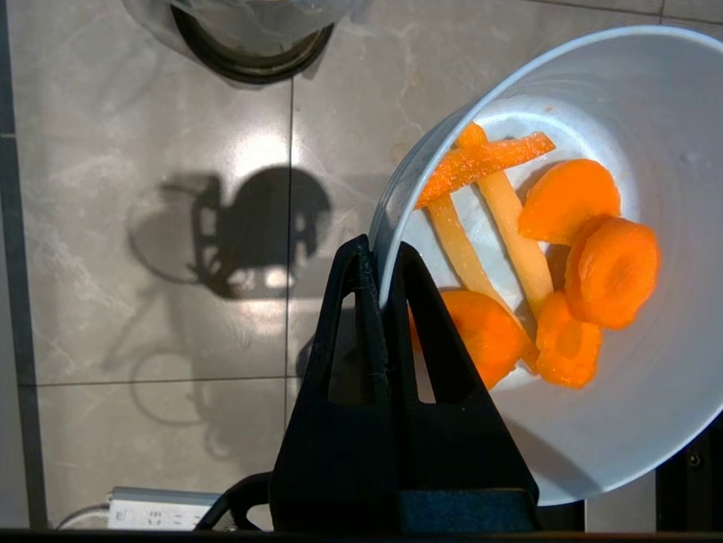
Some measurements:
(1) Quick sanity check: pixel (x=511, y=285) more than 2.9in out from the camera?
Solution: Yes
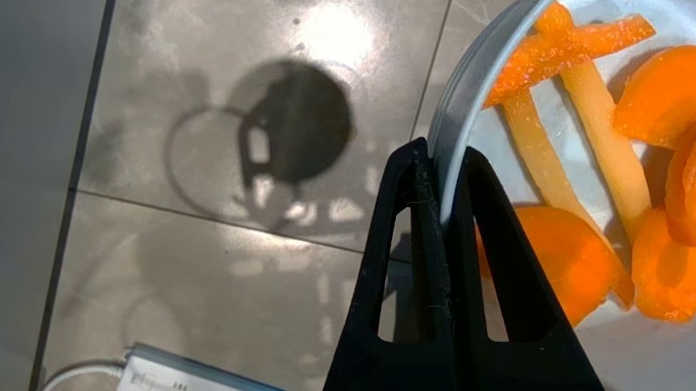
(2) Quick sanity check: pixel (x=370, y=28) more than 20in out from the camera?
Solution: Yes
